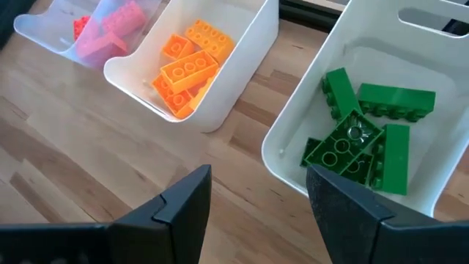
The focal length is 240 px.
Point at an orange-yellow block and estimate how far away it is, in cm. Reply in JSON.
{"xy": [209, 37], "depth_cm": 32.0}
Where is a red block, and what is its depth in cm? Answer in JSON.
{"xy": [126, 20], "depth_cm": 35.4}
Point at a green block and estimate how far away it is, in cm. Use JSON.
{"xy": [398, 103], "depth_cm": 22.9}
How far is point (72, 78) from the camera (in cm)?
40.6
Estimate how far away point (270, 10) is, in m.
0.256
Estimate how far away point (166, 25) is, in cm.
31.9
